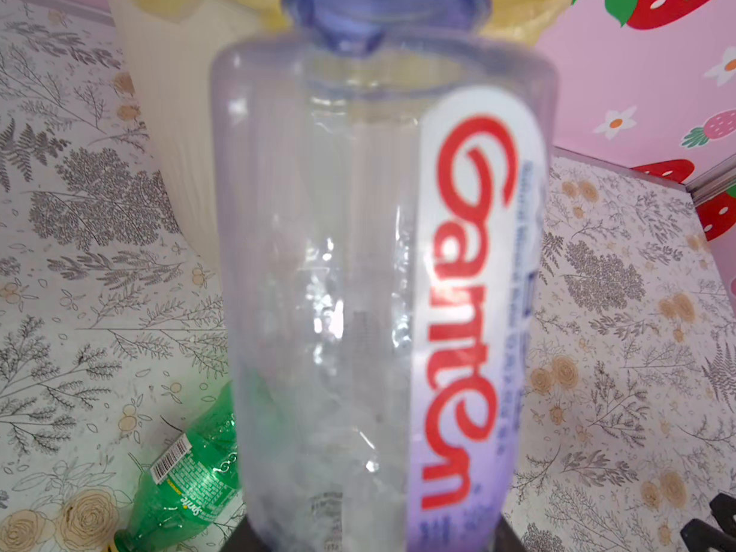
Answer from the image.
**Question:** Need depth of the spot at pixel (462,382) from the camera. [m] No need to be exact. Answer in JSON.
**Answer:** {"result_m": 0.06}

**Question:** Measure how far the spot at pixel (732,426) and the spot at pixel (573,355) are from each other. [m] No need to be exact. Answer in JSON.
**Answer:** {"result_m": 0.27}

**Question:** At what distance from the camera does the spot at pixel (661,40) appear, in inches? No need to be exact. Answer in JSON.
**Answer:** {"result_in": 21}

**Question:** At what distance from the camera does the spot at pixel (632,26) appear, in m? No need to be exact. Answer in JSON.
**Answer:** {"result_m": 0.52}

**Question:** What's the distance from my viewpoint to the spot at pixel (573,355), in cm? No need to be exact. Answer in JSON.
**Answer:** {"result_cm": 51}

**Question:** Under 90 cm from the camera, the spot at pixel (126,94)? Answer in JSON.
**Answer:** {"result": true}

